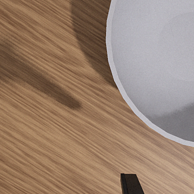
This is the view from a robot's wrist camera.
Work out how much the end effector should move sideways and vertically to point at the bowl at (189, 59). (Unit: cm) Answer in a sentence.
In the plane at right angles to the fingers, the tool must move to align with the bowl at (189, 59) by 10.2 centimetres right and 5.5 centimetres up.
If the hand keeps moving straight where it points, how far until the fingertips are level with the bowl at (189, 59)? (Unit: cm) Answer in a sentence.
The gripper's remaining advance to be level with the bowl at (189, 59) is 7.7 centimetres.
